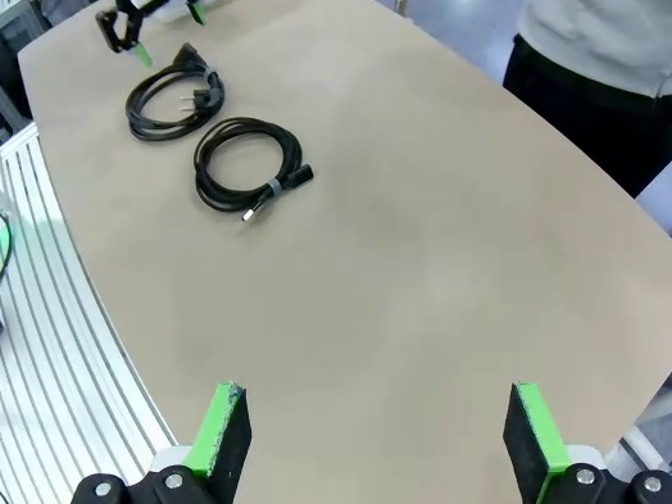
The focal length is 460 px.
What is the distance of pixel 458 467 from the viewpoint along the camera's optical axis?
0.384 meters

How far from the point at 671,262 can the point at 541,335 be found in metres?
0.219

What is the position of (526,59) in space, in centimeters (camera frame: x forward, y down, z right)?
(69.1, -32.8, 31.4)

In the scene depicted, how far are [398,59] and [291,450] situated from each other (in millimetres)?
547

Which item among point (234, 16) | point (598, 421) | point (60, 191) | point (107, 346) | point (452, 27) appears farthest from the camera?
point (452, 27)

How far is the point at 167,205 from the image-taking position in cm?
54.3

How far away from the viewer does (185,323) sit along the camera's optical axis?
0.468 meters

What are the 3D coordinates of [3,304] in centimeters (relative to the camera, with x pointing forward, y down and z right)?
(65.8, 8.0, -57.9)

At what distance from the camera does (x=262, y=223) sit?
1.710 feet

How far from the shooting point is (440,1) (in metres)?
2.257

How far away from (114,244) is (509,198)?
47.5 cm

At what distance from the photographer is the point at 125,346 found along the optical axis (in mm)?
460

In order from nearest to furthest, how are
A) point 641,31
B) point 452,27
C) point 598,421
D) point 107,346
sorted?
point 598,421 < point 641,31 < point 107,346 < point 452,27

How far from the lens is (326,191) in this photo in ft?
1.760

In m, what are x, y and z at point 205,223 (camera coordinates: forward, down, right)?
(0.526, -0.034, -0.151)

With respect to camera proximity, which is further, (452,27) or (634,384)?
(452,27)

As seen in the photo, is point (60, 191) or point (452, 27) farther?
point (452, 27)

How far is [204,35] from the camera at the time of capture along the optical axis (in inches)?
28.09

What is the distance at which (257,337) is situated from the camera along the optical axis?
17.98 inches

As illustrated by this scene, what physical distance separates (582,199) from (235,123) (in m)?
0.452

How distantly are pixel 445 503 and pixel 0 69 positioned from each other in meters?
2.600

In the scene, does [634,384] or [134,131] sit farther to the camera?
[134,131]

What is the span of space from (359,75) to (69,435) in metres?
0.661
